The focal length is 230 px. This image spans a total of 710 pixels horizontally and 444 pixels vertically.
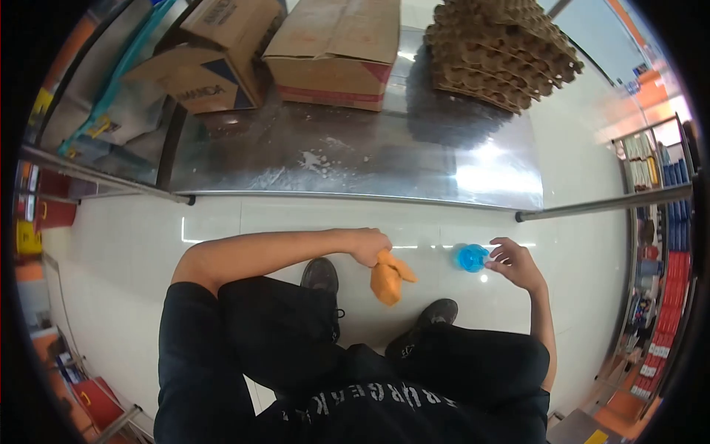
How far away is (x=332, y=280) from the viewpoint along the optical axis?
0.577 meters

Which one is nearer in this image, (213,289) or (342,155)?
(213,289)

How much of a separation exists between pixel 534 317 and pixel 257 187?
66.0 cm

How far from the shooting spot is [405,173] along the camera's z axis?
1.518 meters

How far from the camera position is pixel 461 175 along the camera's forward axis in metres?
1.220

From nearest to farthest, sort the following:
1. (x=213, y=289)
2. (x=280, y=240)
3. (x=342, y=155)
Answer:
(x=213, y=289), (x=280, y=240), (x=342, y=155)

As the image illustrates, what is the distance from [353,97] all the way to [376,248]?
1.100ft

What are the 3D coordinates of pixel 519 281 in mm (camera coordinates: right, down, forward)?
(293, 102, 334)

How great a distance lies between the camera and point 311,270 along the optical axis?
575mm

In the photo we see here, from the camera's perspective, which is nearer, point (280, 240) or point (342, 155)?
point (280, 240)

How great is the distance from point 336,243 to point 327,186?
200mm

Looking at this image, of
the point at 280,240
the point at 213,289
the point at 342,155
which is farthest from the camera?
the point at 342,155

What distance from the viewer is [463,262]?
2.080 feet

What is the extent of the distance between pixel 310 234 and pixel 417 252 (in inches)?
29.02

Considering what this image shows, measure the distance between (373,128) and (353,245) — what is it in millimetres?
318

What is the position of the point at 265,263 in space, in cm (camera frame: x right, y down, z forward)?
(-11.6, 4.6, 25.8)

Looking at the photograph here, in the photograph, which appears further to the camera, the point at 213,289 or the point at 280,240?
the point at 280,240

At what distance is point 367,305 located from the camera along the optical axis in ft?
2.144

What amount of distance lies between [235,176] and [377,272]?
406mm

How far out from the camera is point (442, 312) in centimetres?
59.0

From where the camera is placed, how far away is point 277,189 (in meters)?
0.491

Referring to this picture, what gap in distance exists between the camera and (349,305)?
2.069ft

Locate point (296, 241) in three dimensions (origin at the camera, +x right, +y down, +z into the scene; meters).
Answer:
(-0.086, 0.022, 0.296)
